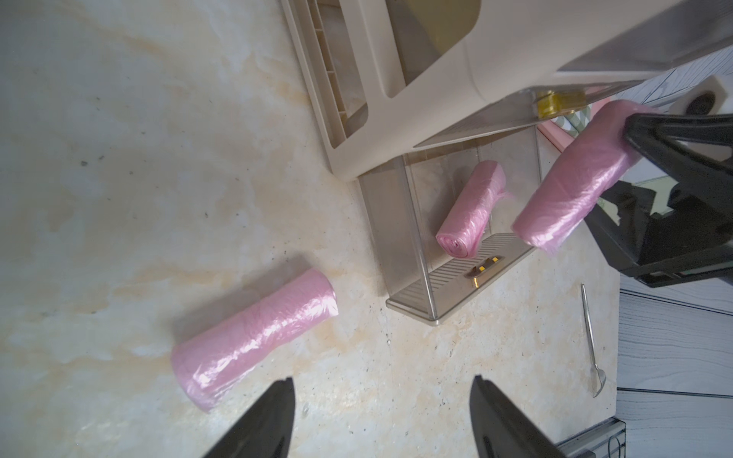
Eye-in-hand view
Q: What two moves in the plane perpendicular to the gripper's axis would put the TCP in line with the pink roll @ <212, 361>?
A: left: 9.3cm, then down: 3.4cm
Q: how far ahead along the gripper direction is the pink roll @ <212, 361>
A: 3.9cm
